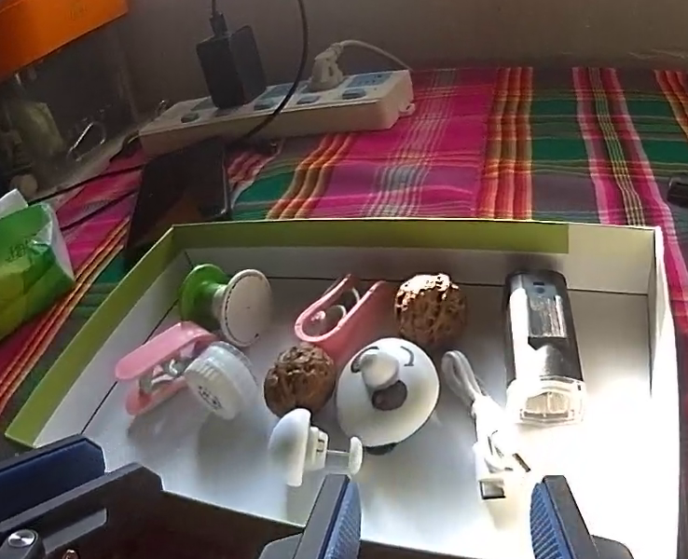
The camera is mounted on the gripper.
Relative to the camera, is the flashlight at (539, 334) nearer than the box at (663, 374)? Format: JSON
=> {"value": false}
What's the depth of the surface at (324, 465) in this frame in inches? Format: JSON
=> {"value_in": 7.7}
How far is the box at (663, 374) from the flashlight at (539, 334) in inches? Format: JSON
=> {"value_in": 1.9}
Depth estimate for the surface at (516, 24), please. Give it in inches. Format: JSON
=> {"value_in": 19.9}
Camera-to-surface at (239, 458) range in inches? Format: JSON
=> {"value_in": 8.3}
